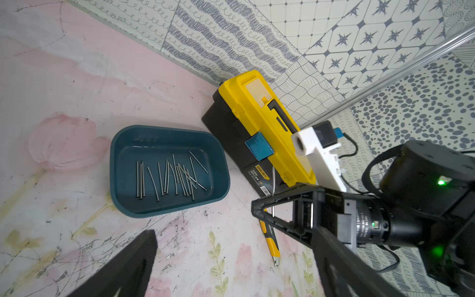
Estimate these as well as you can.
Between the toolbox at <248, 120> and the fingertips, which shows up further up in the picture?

the toolbox at <248, 120>

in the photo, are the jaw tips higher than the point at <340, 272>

yes

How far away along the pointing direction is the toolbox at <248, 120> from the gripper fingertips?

33.7cm

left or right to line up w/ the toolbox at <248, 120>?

right

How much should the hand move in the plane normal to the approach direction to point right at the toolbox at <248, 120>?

3.5cm to the right, 4.9cm down

